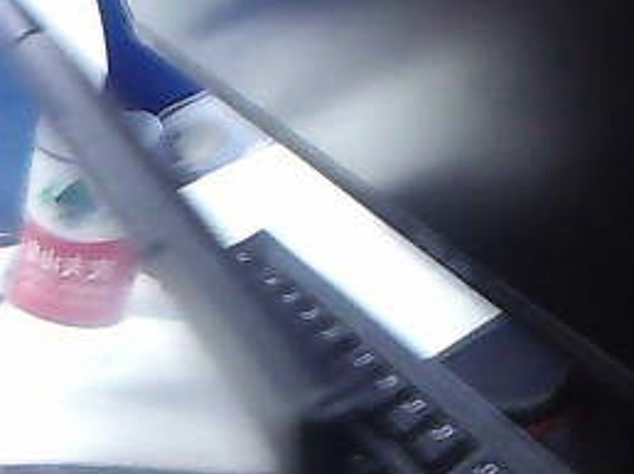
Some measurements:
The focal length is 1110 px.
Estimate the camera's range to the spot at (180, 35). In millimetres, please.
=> 459
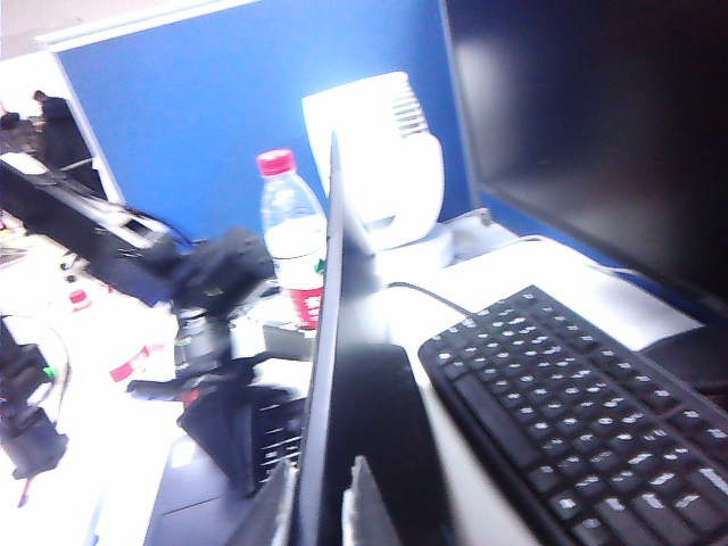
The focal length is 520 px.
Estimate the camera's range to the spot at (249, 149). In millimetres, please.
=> 777
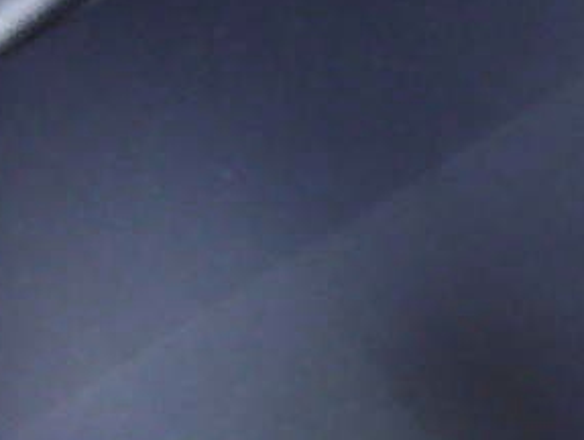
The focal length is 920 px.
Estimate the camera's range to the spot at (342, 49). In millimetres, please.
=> 139
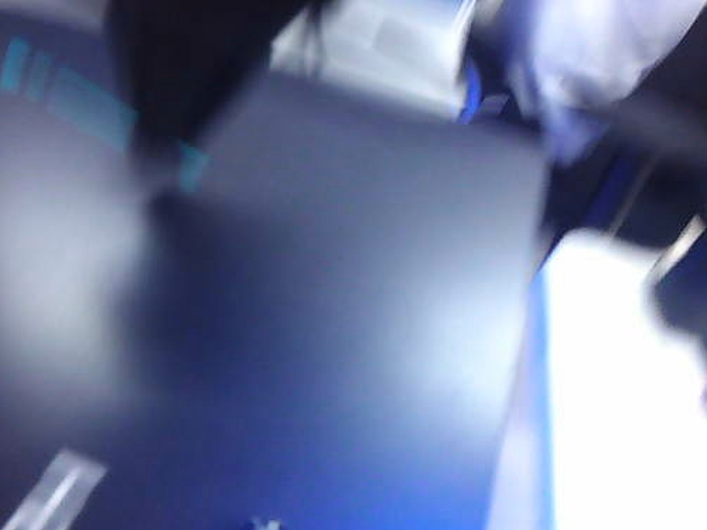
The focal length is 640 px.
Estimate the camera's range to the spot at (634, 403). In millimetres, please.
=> 326
